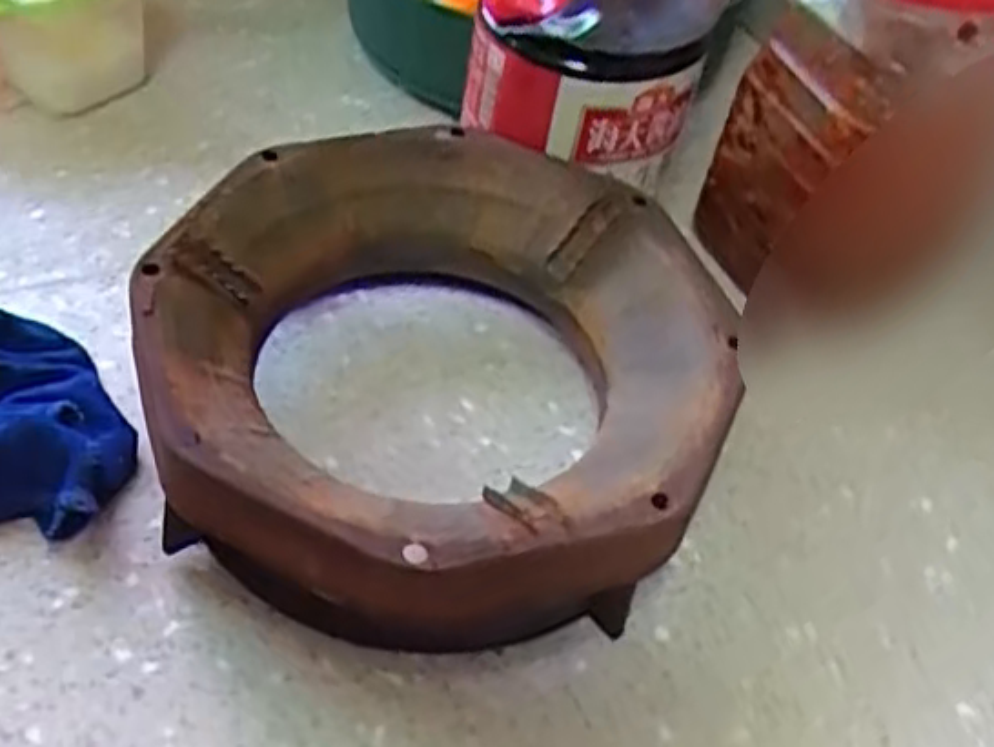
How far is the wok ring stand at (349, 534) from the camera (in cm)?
48.4
